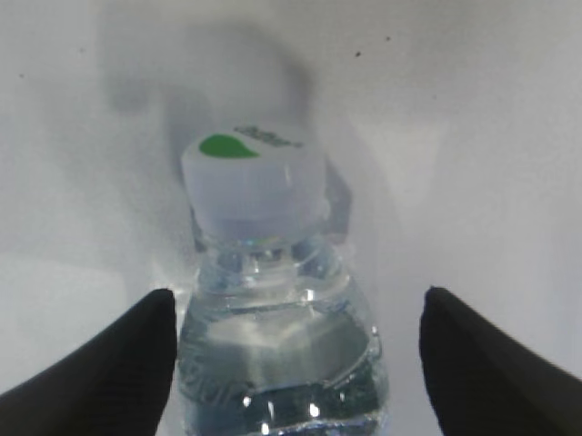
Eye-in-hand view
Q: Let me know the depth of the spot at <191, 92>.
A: 11.8 cm
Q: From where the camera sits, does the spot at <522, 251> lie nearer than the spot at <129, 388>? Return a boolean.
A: False
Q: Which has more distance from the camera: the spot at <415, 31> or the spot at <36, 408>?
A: The spot at <415, 31>
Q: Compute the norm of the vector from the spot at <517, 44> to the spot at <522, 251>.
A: 7.1 cm
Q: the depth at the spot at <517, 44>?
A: 12.6 cm
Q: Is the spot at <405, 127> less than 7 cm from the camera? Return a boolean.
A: False
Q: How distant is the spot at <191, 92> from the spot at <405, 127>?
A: 6.2 cm
